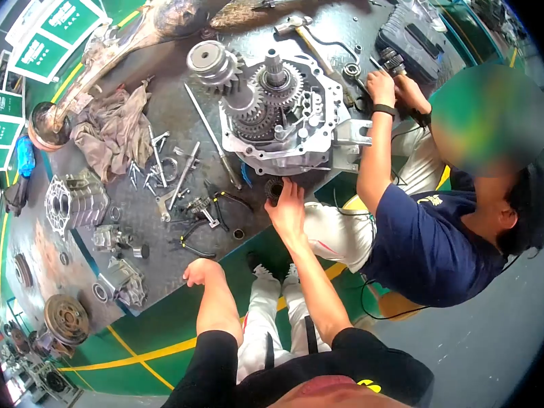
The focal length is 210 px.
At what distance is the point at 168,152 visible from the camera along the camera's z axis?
582 millimetres

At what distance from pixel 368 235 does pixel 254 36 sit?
2.603 feet

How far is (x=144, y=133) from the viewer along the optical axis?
562 millimetres

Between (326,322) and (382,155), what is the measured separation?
1.333ft

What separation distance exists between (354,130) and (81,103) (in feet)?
2.900

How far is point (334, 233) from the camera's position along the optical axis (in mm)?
574

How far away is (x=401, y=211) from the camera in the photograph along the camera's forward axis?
39.5cm

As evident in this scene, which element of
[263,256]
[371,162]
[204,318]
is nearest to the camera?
[204,318]

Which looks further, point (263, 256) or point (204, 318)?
point (263, 256)

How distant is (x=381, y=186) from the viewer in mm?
431

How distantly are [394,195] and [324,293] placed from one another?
0.893 feet

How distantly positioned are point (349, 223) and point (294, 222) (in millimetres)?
220

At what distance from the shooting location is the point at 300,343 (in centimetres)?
62.9

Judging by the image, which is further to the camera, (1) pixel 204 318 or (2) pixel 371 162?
(2) pixel 371 162

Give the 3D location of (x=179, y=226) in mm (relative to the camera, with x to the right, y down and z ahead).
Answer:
(-291, 73, 610)

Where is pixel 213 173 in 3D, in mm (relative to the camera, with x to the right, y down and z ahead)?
(-172, -90, 593)

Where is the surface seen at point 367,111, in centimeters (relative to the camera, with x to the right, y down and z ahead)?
(31.4, -29.5, 57.8)

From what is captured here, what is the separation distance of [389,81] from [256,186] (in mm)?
529

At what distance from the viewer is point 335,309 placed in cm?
40.6

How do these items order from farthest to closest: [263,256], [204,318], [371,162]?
[263,256] → [371,162] → [204,318]

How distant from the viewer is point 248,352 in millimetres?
596

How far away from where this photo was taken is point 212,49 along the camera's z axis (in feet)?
0.430
